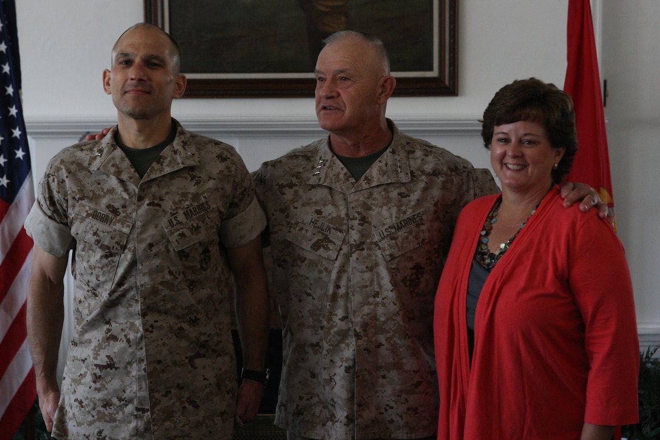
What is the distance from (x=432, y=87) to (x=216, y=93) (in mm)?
1096

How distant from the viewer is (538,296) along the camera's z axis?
138 centimetres

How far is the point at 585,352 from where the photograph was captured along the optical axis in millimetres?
1417

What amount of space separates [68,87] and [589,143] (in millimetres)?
2561

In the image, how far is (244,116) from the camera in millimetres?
3178

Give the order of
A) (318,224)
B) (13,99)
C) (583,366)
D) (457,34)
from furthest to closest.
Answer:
(457,34) > (13,99) > (318,224) > (583,366)

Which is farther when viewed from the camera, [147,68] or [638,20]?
[638,20]

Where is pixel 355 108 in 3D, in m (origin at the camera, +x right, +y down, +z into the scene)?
(0.07, -0.31, 1.76)

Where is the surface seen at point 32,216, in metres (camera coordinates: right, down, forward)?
(-0.77, -0.01, 1.63)

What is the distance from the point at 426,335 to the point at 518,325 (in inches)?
16.5

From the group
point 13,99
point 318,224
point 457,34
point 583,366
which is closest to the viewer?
point 583,366

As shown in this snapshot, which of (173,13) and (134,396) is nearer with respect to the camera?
(134,396)

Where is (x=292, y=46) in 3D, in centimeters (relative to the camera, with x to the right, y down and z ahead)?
(-19, -89, 324)

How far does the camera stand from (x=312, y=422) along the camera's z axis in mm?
1753

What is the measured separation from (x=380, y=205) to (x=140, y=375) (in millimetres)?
759

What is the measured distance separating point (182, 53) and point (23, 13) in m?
0.84

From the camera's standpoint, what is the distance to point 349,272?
1730 millimetres

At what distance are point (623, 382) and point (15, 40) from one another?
2.56 meters

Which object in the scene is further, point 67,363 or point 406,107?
point 406,107

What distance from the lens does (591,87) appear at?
281 cm

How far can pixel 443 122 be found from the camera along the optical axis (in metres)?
3.14

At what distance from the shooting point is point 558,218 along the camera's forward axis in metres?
1.44

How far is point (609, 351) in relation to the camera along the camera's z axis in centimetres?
134
